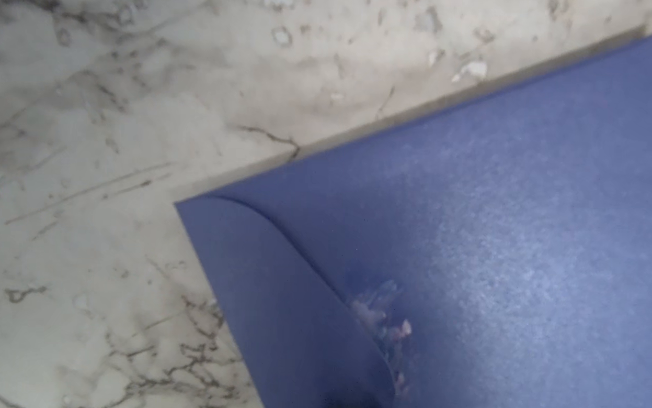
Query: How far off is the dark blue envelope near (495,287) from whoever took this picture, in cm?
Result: ~8.6 centimeters.
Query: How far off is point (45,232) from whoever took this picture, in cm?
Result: ~9.7 centimeters.
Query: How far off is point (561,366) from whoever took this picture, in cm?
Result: ~8.7 centimeters.
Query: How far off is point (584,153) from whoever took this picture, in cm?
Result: ~8.0 centimeters.
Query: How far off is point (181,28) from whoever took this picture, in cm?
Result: ~8.5 centimeters.
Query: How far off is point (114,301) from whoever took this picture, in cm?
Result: ~9.8 centimeters.
